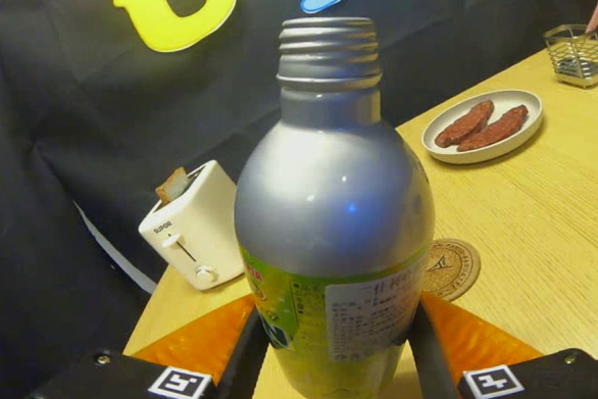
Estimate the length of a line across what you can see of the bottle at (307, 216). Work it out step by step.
Real size ≈ 5.7 cm
Edges: (237, 238), (427, 180)
Size in pixels = √((427 − 237)² + (238 − 180)²) = 199 px
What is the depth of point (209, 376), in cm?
6.9
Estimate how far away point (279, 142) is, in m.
0.089
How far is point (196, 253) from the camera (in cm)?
41.7
